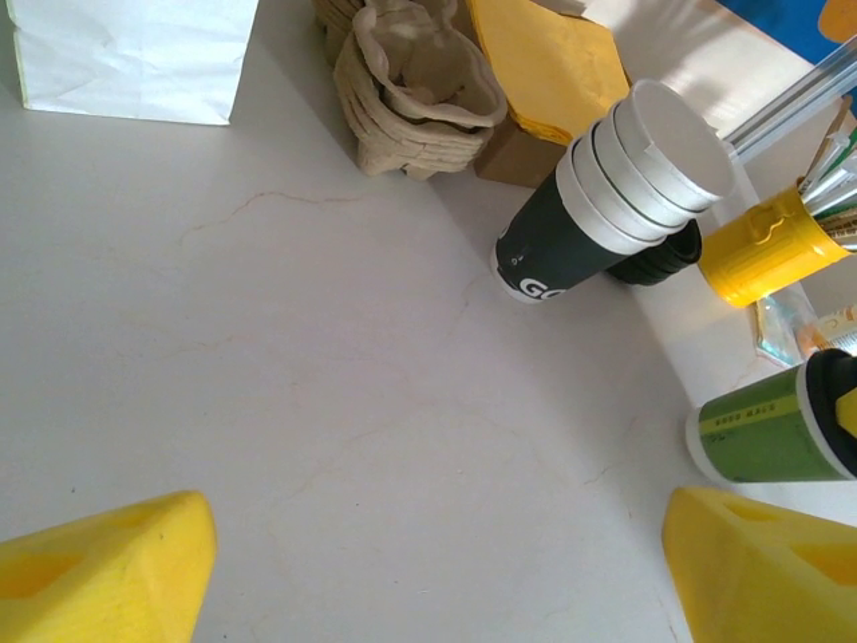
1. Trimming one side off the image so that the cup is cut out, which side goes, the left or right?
Right.
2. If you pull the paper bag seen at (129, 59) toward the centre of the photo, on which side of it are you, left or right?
Right.
